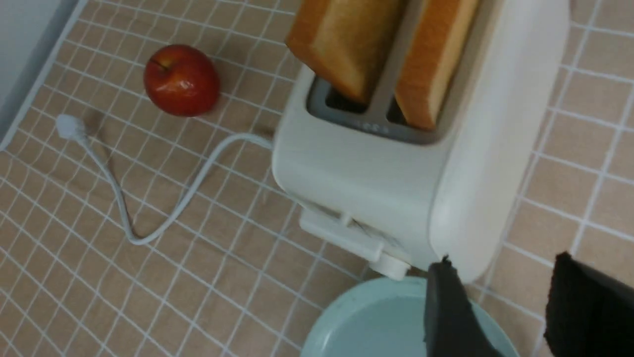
(1) how far apart pixel [588, 189] and pixel [317, 115]
A: 1.811 m
B: 0.235 m
C: 0.916 m
D: 0.464 m
Solution: B
(2) What is the depth value of pixel [369, 332]?
A: 0.593 m
B: 0.384 m
Solution: B
(3) Which is nearer to the camera, would you say: pixel [556, 336] or pixel [317, 115]?
A: pixel [556, 336]
B: pixel [317, 115]
Solution: A
